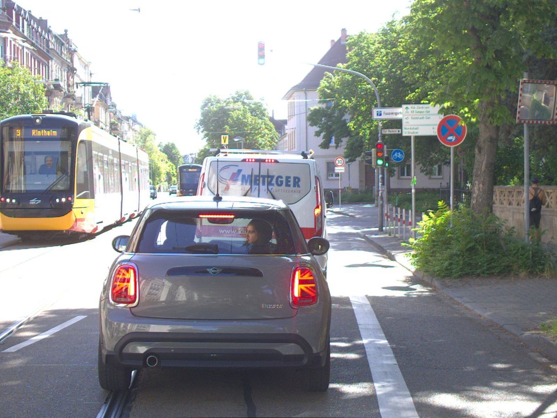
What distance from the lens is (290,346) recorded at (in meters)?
8.22

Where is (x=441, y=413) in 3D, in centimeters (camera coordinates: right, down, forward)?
(112, 140, 824)

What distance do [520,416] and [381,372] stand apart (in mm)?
1902

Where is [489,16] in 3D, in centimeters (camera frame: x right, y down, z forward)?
(370, -336, 2098)

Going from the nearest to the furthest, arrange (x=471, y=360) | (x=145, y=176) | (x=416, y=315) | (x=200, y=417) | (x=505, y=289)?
(x=200, y=417) → (x=471, y=360) → (x=416, y=315) → (x=505, y=289) → (x=145, y=176)

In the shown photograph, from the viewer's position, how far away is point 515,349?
466 inches

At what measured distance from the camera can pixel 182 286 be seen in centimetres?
835

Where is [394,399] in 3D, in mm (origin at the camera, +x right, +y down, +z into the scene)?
(848, 1379, 8750)

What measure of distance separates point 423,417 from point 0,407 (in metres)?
2.92

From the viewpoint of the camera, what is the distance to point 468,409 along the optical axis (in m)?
8.46

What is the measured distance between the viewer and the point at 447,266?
66.6ft

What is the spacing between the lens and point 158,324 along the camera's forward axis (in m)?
8.30

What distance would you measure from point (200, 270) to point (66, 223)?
23.3 m

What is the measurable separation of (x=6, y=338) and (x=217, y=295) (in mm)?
4409

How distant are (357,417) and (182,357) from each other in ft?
4.14

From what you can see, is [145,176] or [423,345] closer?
[423,345]

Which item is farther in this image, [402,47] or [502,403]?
[402,47]

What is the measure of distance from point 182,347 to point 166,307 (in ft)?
0.99

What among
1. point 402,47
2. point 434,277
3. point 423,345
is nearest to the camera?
point 423,345

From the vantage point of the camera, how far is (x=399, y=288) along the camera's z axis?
18.9 meters

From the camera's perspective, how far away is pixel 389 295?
17.7 m

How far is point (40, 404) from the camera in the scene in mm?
8311
